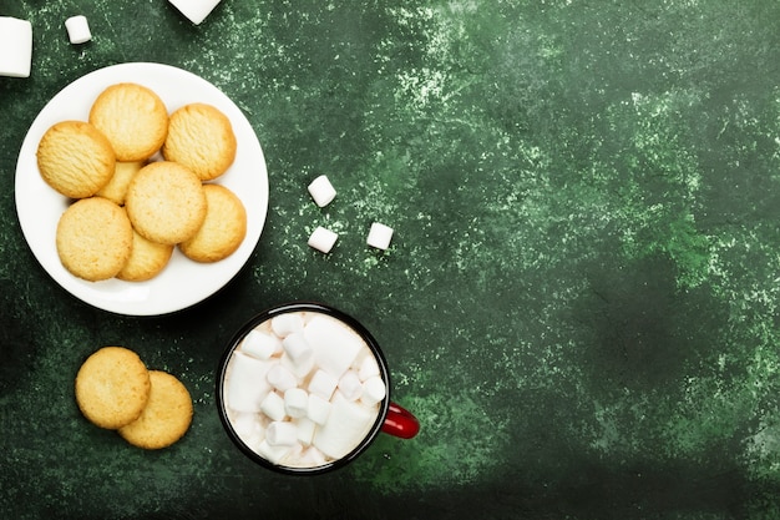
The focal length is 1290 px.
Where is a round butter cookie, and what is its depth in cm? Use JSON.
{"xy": [166, 202], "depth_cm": 80.2}
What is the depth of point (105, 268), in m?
0.80
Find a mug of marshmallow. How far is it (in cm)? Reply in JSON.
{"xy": [307, 389], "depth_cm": 79.5}
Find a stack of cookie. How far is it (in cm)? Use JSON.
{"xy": [141, 185], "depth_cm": 80.9}
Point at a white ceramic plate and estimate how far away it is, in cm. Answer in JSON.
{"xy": [178, 269], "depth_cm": 82.6}
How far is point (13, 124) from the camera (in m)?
0.87
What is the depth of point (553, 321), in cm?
89.9
